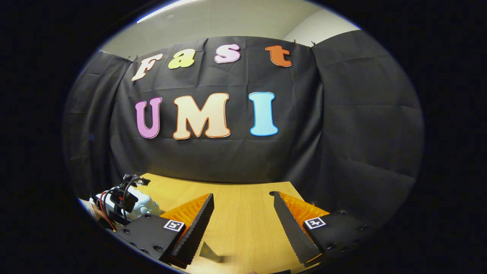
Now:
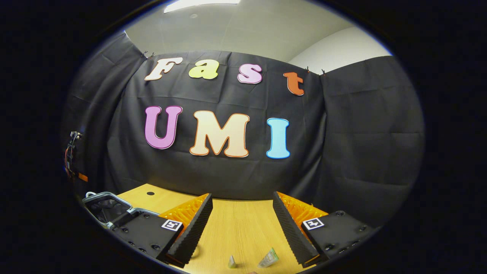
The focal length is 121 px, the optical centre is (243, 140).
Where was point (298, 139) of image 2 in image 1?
[288, 113]
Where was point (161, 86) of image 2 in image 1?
[145, 83]
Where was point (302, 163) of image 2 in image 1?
[296, 140]
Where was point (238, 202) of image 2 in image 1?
[227, 184]
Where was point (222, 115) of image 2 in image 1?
[200, 97]
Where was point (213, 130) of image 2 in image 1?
[192, 113]
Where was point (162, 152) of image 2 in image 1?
[153, 141]
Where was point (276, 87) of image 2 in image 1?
[257, 61]
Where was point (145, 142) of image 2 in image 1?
[138, 134]
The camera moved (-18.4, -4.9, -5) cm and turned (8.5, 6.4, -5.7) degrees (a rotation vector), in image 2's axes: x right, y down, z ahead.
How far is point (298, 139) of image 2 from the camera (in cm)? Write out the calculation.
Match in image 1: (288, 113)
Lens distortion: too large to triangulate
Depth ~ 83.0 cm
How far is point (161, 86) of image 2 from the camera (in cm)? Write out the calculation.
Match in image 1: (145, 83)
Lens distortion: too large to triangulate
Depth ~ 66.1 cm
